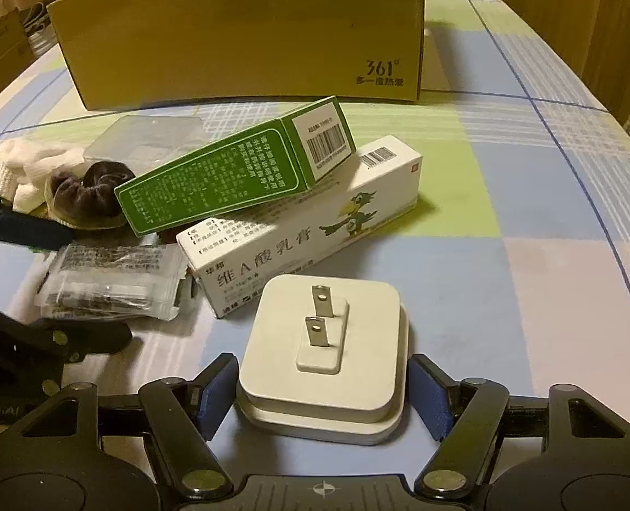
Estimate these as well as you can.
How far does the white ointment box at <303, 236> lie from the point of view of this shot? Give it in inches.
Answer:
around 7.5 inches
So how far away from us is the white plug adapter at <319, 357> in this picture? Give it in inches.
Answer:
around 4.9 inches
Find how much deeper the open cardboard box at <242, 33> is than the spot at pixel <418, 399> in this image. Give it in inches.
Answer:
around 6.2 inches
